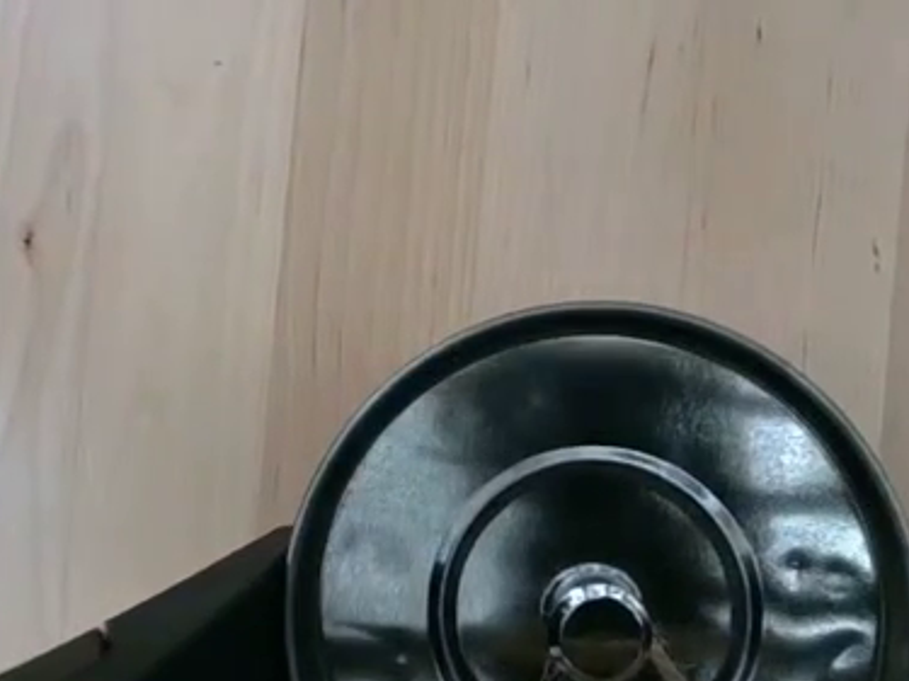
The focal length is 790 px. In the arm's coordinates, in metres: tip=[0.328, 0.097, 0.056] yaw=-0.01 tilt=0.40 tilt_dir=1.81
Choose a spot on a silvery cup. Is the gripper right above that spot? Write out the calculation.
Silvery cup: at (599, 594)
Going straight down, the gripper lands at: (589, 566)
Gap right in the image ≈ 0.001 m
Gap up in the image ≈ 0.000 m
Image right, in the arm's axes = (cos(yaw), sin(yaw)) = (cos(-0.01), sin(-0.01)) = (1.000, -0.010)
Image up, in the arm's axes = (-sin(yaw), cos(yaw)) = (0.010, 1.000)
Move = gap right × image right + gap up × image up = 0.001 × (1.000, -0.010) + 0.000 × (0.010, 1.000) = (0.001, 0.000) m
Target = tip + move = (0.328, 0.097) + (0.001, 0.000) = (0.329, 0.097) m
Distance to move = √(0.001² + 0.000²) = 0.001 m
Lined up (within 0.02 m)? 0.001 < 0.02, so yes
